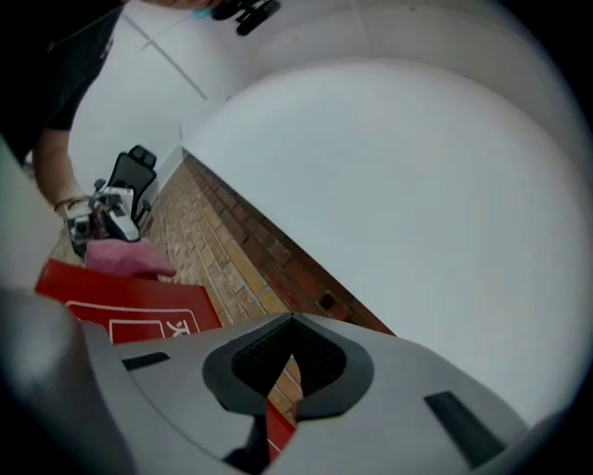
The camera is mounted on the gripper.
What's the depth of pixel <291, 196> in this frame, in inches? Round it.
11 in.
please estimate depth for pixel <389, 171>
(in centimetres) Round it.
22 cm.
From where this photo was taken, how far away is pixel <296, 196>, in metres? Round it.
0.27 m.
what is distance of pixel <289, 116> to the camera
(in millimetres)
420 mm.
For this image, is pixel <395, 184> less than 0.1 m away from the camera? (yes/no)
No.
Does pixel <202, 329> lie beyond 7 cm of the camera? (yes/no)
Yes.
